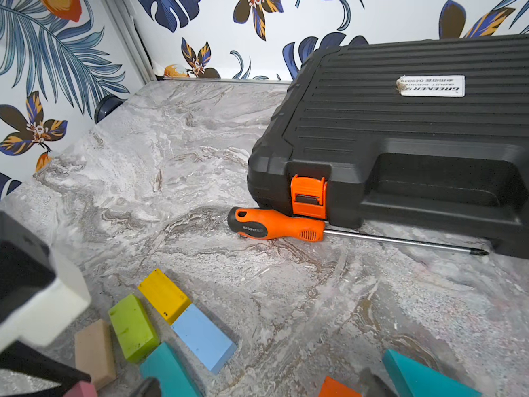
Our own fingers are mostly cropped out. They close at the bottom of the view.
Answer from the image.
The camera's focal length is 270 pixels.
[request] Please report the left/right offset of the screwdriver near (275, 225) from the gripper.
[reply] 0.011 metres right
[request] Along the approach vector, what's the offset from the TCP to the screwdriver near (275, 225)?
[reply] 0.206 metres
